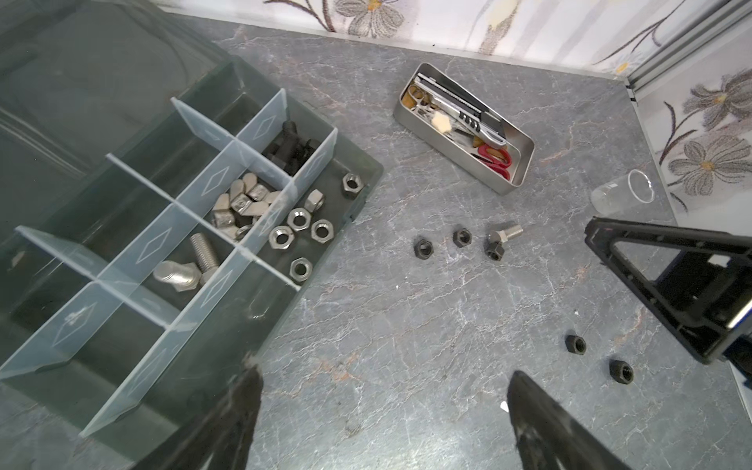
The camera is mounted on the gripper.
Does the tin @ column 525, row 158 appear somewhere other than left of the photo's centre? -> yes
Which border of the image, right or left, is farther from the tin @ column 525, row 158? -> left
